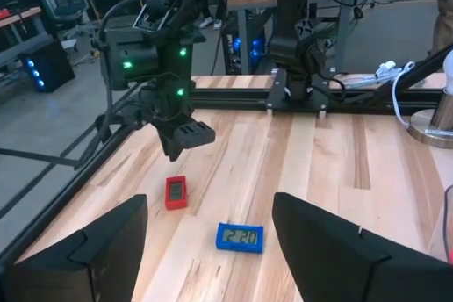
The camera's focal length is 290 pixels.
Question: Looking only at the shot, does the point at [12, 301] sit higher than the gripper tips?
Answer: No.

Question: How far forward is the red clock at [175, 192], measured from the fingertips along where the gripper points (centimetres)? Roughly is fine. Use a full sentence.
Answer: Depth-wise, along the approach, the red clock at [175, 192] lies in front of the fingers by 34 centimetres.

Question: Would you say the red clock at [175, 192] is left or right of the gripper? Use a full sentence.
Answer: With respect to the fingers, the red clock at [175, 192] is located on the left.

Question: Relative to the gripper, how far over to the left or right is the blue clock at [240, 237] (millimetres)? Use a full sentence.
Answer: Lining my fingers up with the blue clock at [240, 237] takes a sideways move of 61 millimetres to the right.

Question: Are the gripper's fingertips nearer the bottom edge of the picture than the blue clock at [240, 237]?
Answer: No.

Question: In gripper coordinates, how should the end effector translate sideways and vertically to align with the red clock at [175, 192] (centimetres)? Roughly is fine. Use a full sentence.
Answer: To center the red clock at [175, 192] on the tool axis, the gripper moves 3 centimetres to the left and 17 centimetres down.

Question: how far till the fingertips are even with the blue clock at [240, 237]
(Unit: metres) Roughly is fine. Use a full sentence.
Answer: Along where the gripper points, the separation between its tips and the blue clock at [240, 237] is 0.23 metres.

